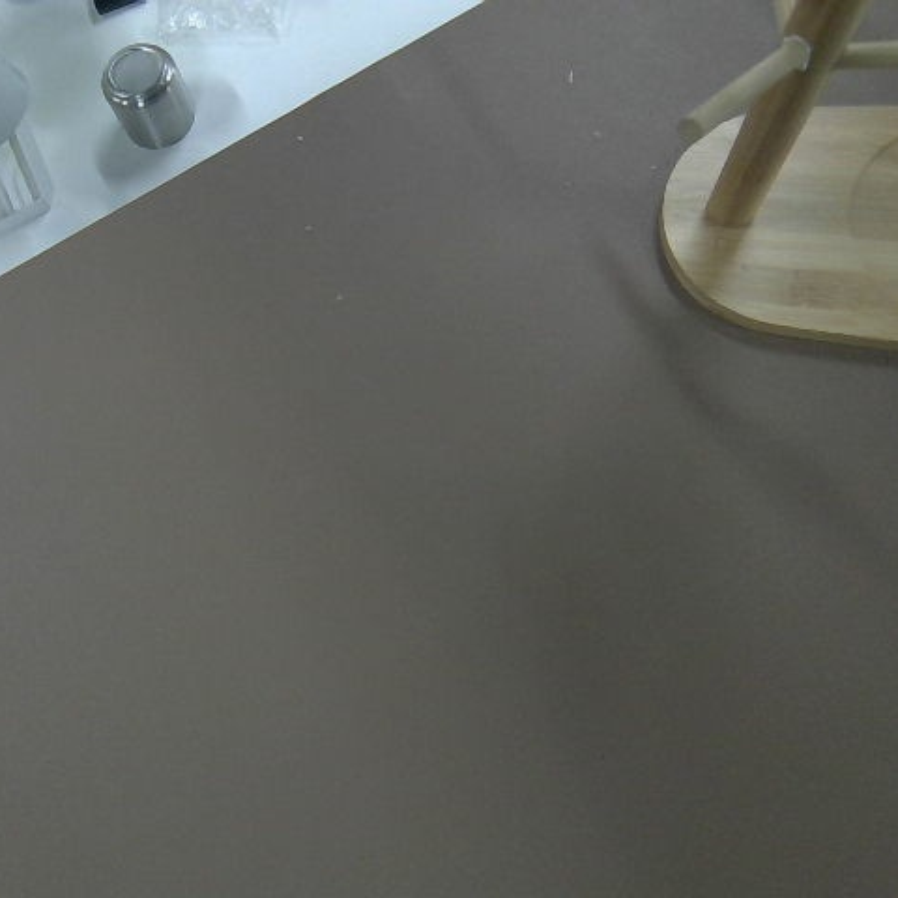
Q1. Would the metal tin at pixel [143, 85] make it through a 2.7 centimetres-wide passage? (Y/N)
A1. N.

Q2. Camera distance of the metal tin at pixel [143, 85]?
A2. 62.0 centimetres.

